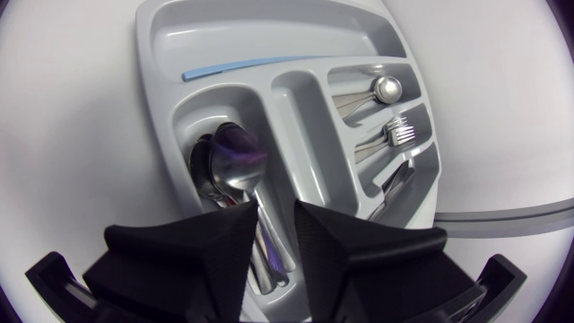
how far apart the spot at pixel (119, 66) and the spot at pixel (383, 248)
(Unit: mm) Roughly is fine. approximately 186 mm
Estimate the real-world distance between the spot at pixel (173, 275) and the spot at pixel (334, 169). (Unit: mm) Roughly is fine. approximately 147 mm
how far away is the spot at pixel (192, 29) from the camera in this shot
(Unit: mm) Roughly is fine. approximately 141 mm
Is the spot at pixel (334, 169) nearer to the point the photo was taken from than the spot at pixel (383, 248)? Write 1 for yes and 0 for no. 0
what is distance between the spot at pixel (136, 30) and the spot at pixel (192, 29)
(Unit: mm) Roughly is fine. approximately 56 mm
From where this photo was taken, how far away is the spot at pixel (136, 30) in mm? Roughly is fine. approximately 94 mm
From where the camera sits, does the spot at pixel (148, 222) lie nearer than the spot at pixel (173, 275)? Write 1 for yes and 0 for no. 0
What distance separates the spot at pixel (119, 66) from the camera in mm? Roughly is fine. approximately 112 mm
